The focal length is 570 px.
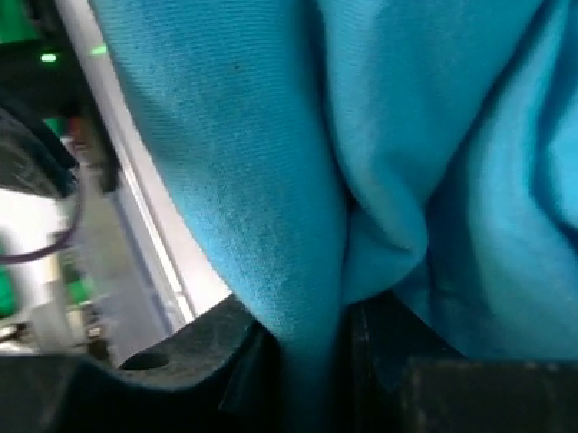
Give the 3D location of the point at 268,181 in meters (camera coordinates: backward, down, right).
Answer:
(-0.089, -0.006, -0.003)

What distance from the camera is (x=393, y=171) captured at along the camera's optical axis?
0.096 meters

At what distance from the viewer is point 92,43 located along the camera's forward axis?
1.305ft

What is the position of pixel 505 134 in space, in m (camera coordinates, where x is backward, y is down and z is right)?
(-0.092, -0.014, 0.037)

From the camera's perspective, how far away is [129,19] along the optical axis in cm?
8.2

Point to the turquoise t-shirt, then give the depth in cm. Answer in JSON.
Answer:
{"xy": [519, 115], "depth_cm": 8.8}

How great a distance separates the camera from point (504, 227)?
0.094 m

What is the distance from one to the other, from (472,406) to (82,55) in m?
0.447

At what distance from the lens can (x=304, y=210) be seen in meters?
0.092

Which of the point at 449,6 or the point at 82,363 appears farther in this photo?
the point at 449,6

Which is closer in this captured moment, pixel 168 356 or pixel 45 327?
pixel 168 356

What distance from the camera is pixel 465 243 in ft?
0.360

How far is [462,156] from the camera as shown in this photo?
0.340 feet

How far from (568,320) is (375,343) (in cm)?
3.5

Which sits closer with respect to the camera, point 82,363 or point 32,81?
point 82,363

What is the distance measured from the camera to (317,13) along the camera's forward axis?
0.094 meters

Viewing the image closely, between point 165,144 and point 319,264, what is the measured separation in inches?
1.24

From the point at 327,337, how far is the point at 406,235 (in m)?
0.023
